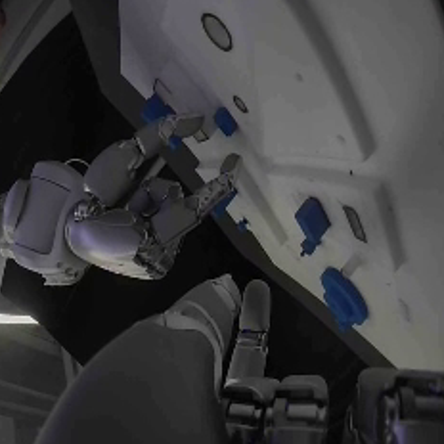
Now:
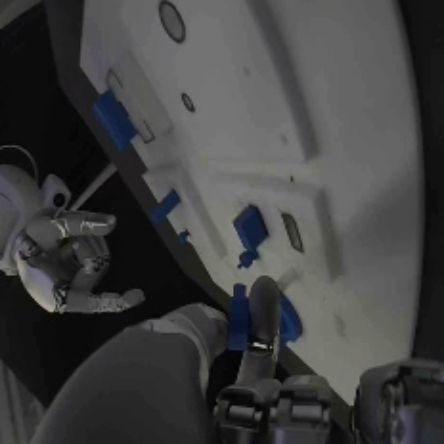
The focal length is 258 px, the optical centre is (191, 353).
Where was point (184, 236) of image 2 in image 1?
[243, 224]
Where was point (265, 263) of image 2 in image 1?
[328, 250]
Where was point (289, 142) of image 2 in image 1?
[347, 142]
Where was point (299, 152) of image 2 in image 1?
[357, 150]
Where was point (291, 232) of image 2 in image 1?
[353, 223]
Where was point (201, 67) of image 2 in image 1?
[252, 73]
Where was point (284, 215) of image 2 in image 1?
[345, 207]
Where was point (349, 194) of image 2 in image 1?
[407, 188]
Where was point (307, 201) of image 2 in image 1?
[367, 195]
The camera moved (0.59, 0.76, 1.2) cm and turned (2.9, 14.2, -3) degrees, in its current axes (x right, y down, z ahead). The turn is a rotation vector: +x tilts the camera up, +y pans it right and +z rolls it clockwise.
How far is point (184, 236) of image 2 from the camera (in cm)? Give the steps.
In image 1: (243, 224)
Lens distortion: too large to triangulate
Depth ~ 35.3 cm
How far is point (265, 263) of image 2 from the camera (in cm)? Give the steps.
In image 1: (328, 250)
Lens distortion: too large to triangulate
Depth ~ 23.7 cm
